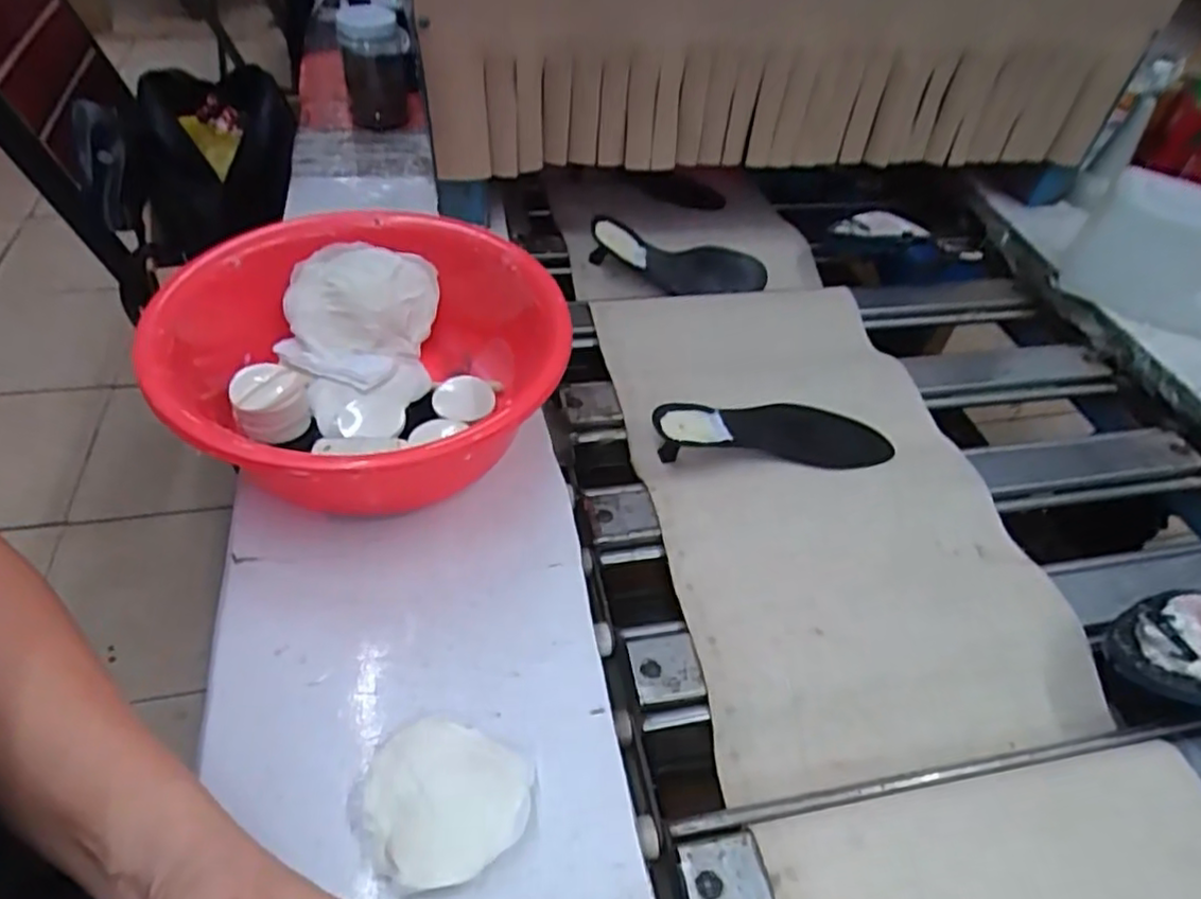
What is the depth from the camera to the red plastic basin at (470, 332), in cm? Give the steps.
Edges: (131, 357), (570, 357)
True span parallel to the image plane ≈ 33.4 cm
Apparent span = 570 - 131 = 439 px
Focal length ≈ 700 px
Depth = focal length * true span / apparent span = 700 * 33.4 / 439 = 53.3 cm
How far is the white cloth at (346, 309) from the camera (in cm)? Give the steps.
Edges: (287, 288), (430, 335)
True span parallel to the image plane ≈ 12.6 cm
Apparent span = sqrt((430 - 287)^2 + (335 - 288)^2) = 151 px
Depth = focal length * true span / apparent span = 700 * 12.6 / 151 = 58.4 cm
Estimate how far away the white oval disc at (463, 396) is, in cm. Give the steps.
Edges: (432, 399), (496, 399)
True span parallel to the image plane ≈ 5.3 cm
Apparent span = 496 - 432 = 64 px
Depth = focal length * true span / apparent span = 700 * 5.3 / 64 = 58.0 cm
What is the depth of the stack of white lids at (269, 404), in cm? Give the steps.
Edges: (230, 404), (309, 404)
True span parallel to the image plane ≈ 5.9 cm
Apparent span = 309 - 230 = 79 px
Depth = focal length * true span / apparent span = 700 * 5.9 / 79 = 52.3 cm
